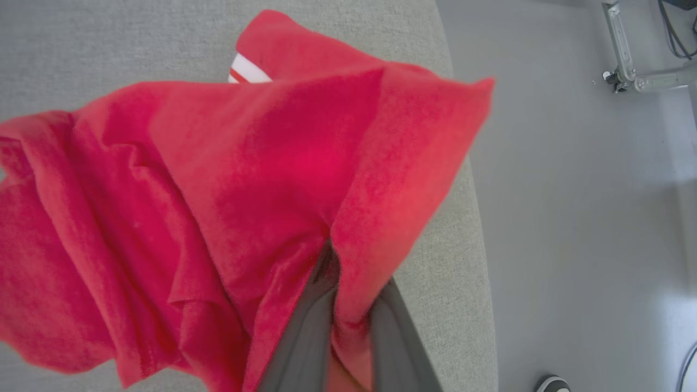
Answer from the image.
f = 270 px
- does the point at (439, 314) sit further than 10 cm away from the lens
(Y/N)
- Y
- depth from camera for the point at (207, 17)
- 18.3 cm
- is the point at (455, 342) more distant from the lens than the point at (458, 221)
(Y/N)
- N
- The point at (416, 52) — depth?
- 23.4 cm
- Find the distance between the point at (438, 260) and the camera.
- 20.9 cm
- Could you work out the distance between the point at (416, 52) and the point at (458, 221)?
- 15.3 cm
